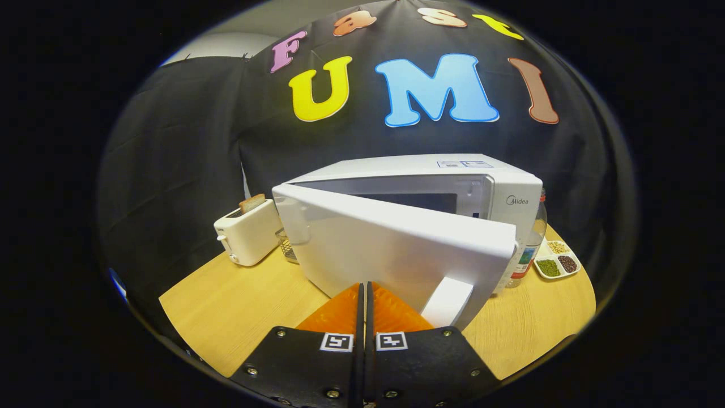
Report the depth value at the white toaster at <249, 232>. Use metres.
0.446 m, roughly.
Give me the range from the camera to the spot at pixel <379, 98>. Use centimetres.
Roughly 49.1 cm from the viewpoint.
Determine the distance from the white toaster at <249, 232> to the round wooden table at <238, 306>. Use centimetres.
My estimate is 24.1 cm.
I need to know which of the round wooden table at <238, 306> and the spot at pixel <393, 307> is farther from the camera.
The round wooden table at <238, 306>, it's more distant.
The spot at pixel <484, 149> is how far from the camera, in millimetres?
Approximately 429 mm.
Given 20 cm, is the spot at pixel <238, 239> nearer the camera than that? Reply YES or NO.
NO.
